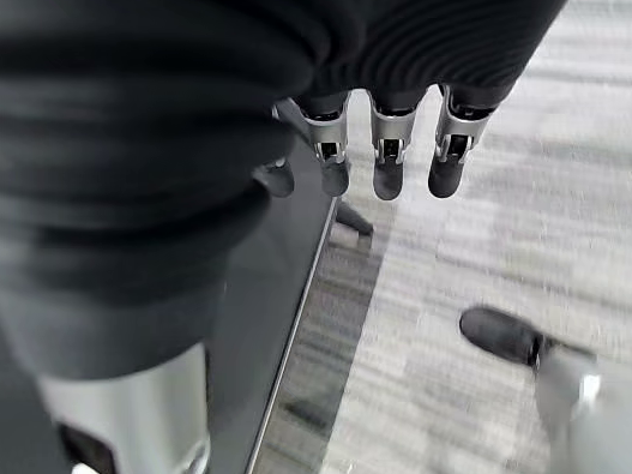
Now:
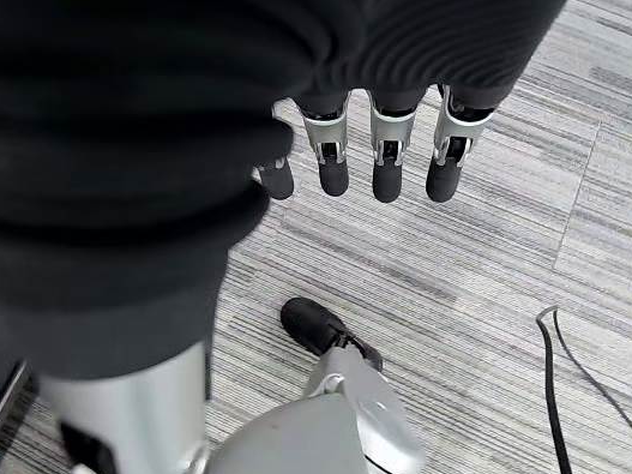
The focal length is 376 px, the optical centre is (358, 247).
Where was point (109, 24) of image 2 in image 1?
on the gripper
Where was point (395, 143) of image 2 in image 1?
on the gripper
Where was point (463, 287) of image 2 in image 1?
out of view
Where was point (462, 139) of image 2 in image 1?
on the gripper
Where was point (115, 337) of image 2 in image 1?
on the gripper
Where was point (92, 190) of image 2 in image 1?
on the gripper
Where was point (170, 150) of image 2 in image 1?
on the gripper
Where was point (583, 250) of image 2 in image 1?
out of view
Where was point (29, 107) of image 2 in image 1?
on the gripper
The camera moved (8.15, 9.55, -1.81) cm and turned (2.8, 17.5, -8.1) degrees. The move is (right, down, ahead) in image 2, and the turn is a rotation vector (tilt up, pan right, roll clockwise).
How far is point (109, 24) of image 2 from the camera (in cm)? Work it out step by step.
In image 1: it moves with the camera, so can't triangulate
Depth by eye: about 4.1 cm
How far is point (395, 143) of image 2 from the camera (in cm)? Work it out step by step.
In image 1: it moves with the camera, so can't triangulate
Depth by eye: about 16.5 cm
